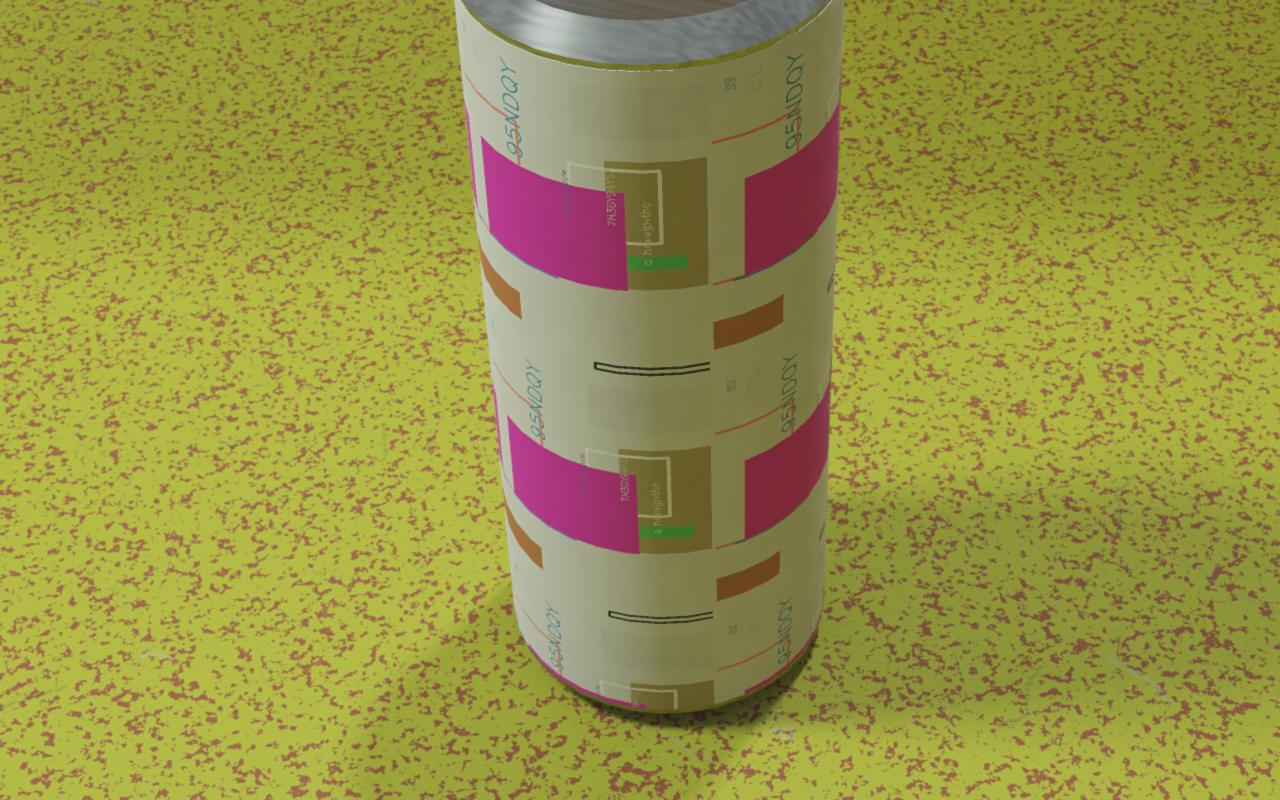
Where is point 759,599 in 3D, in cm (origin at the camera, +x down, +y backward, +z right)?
(3.2, -36.2, 1.9)

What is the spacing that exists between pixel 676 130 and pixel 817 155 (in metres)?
0.03

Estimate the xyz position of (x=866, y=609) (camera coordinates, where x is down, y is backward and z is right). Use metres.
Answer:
(0.036, -0.395, 0.039)

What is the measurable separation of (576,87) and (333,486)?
0.15 meters

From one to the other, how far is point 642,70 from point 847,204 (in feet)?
0.64

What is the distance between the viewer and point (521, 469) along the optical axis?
35.2 centimetres

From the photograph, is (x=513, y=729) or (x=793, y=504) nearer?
(x=793, y=504)

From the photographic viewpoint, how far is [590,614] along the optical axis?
1.187ft

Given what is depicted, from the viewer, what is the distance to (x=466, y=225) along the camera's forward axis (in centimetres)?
47.9

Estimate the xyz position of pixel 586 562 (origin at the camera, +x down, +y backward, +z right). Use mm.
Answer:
(25, -354, -8)

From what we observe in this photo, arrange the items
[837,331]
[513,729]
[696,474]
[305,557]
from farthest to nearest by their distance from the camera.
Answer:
[837,331] → [305,557] → [513,729] → [696,474]

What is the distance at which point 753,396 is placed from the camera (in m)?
0.33

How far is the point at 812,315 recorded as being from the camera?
33.3cm

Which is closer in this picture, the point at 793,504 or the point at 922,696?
the point at 793,504

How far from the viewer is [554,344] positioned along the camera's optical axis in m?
0.33

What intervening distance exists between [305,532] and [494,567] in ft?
0.12

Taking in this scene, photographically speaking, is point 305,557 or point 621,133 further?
point 305,557

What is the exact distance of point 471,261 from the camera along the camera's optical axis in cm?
47.0

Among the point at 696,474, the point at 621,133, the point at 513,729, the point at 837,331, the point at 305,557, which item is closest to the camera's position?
the point at 621,133

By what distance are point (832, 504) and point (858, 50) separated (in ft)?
0.48

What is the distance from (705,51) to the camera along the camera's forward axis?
290mm

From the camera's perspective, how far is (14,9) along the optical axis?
0.55m

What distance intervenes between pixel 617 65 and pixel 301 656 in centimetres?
14.4
